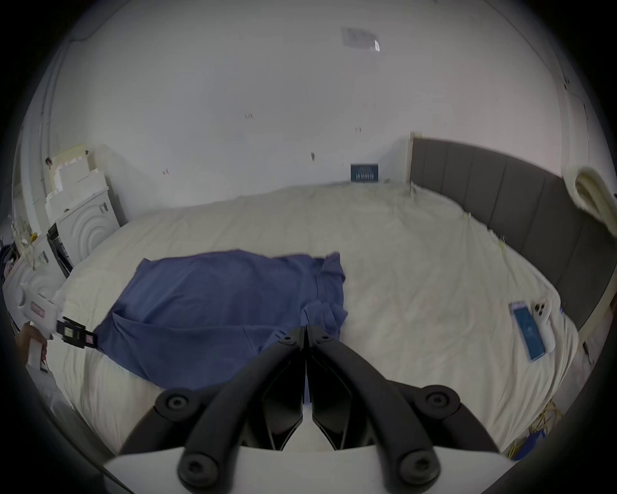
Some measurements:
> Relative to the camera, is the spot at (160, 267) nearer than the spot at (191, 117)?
Yes
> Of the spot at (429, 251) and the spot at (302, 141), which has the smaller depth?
The spot at (429, 251)
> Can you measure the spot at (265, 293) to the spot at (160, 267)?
About 38.2 centimeters
